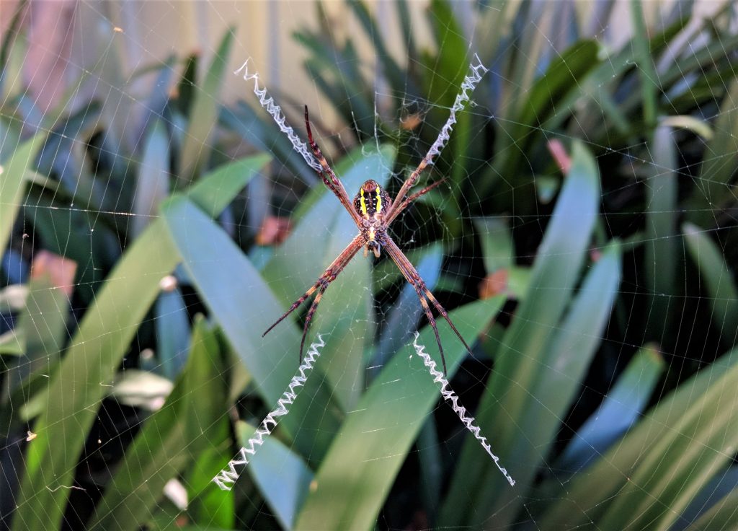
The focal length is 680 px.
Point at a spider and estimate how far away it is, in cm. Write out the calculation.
Position in the image: (372, 239)
Opposite edges: (305, 105), (445, 371)
Size in the image = √((445 - 305)² + (371 - 105)²) = 301 px
Actual size ≈ 5.2 cm
Distance from the camera = focal length × actual size / size in the image = 680 × 5.2 / 301 = 11.7 cm
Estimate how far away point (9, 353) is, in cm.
9.6
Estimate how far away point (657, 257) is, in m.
0.10
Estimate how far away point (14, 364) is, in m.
0.10
